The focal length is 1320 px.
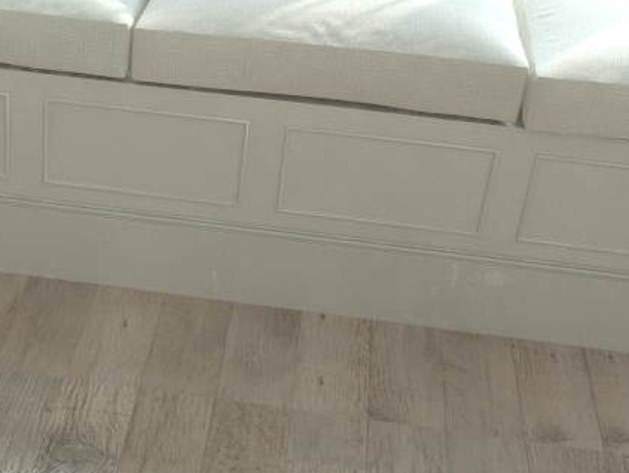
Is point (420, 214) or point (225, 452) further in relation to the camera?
point (420, 214)

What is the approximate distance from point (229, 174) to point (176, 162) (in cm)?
12

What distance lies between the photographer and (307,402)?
2637 mm

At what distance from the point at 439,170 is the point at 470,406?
1.59 feet

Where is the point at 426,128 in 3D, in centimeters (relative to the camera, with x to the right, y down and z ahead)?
(22, -21, 271)

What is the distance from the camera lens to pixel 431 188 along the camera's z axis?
9.10ft

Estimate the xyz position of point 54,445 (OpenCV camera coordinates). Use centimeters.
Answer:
(-48, 39, 241)

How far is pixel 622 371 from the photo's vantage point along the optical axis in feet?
9.44

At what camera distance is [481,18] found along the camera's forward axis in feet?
9.05

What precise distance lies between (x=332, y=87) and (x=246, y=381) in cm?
61

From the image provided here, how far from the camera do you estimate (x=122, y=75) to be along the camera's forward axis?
8.76 feet

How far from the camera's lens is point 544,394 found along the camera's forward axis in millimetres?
2766

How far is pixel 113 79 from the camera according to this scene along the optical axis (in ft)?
8.84

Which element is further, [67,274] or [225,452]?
[67,274]

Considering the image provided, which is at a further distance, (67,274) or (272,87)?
(67,274)

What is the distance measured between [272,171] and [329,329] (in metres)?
0.37

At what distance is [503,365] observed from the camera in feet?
9.32

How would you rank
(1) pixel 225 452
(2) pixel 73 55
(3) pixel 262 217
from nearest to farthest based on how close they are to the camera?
(1) pixel 225 452, (2) pixel 73 55, (3) pixel 262 217

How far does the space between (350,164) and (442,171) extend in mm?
186

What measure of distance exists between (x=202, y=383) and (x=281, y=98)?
1.95 ft

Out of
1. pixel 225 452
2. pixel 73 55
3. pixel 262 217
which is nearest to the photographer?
pixel 225 452

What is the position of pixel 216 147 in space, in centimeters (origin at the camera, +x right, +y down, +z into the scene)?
(-20, -18, 275)

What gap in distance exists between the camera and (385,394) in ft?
8.84
